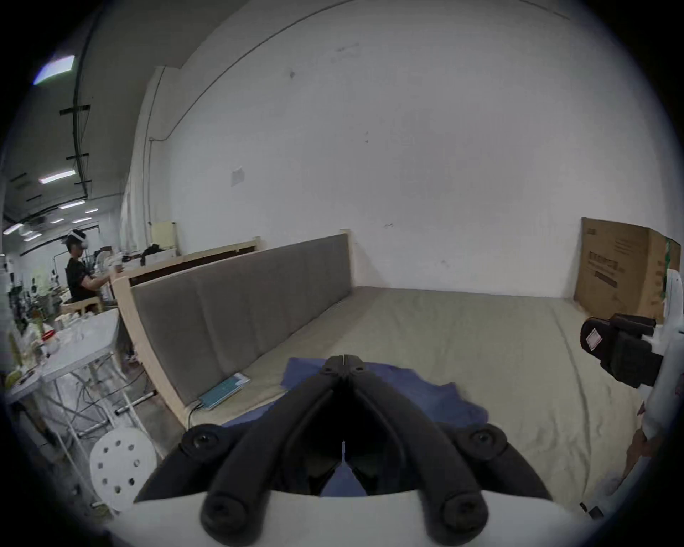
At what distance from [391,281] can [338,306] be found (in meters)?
0.412

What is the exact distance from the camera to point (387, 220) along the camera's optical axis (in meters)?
1.163

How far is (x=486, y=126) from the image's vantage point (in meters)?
0.730

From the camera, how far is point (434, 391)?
42.9 cm

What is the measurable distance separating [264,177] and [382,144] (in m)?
0.981

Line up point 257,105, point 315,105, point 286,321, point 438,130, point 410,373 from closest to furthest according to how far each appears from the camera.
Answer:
point 410,373, point 286,321, point 438,130, point 315,105, point 257,105

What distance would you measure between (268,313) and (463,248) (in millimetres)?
1035

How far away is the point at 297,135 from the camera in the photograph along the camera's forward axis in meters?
1.253

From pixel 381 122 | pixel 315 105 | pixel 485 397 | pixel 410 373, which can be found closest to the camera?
pixel 485 397

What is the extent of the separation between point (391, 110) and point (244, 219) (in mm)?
1503

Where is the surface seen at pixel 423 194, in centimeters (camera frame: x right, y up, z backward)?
(45.5, 45.3, -102.9)

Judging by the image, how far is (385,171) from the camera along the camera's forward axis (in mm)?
1080

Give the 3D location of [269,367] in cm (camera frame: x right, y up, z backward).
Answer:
(-23.5, -30.2, -58.5)

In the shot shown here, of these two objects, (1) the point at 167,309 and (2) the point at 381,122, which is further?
(2) the point at 381,122

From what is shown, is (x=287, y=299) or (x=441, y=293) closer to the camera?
(x=287, y=299)

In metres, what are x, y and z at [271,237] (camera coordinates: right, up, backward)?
(-0.592, 0.310, -1.607)

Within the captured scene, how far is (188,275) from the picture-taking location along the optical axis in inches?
16.78

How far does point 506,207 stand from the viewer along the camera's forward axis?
2.715ft

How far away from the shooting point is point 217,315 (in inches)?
19.63

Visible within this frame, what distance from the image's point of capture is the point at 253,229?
1680 millimetres

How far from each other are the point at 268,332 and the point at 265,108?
1825 mm

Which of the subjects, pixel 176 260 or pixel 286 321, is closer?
pixel 286 321

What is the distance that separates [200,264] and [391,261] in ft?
4.263
